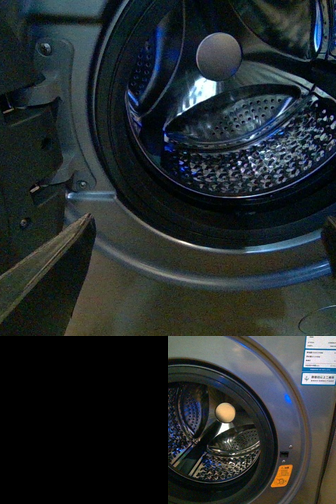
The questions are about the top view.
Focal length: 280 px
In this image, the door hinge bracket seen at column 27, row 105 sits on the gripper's left.
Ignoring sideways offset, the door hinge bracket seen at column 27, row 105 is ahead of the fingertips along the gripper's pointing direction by 152 mm.
